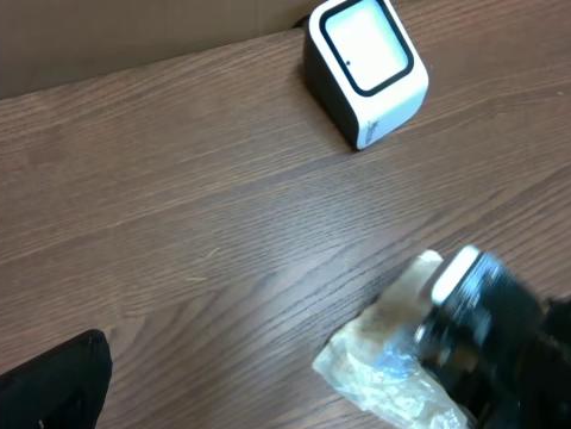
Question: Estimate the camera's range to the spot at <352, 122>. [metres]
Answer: Approx. 0.364 metres.

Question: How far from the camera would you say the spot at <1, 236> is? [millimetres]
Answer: Approx. 367 millimetres.

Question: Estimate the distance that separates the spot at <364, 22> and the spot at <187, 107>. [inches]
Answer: Approx. 7.7 inches.

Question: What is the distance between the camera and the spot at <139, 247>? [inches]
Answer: Approx. 14.5 inches.

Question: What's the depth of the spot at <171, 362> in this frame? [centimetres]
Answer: Approx. 34.0 centimetres.

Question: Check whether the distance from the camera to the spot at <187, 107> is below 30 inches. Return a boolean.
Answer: True

